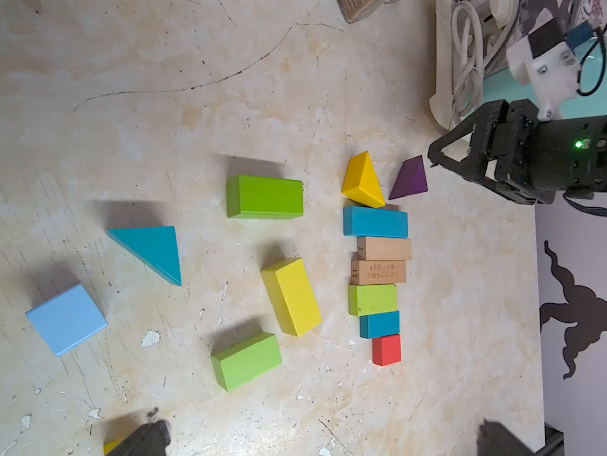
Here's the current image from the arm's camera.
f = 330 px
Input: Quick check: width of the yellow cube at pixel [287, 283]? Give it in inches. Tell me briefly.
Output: Around 1.5 inches, I'd say.
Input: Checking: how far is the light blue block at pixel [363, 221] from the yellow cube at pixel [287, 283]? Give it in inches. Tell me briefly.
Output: They're about 4.8 inches apart.
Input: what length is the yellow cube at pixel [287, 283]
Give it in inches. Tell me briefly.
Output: Roughly 2.5 inches.
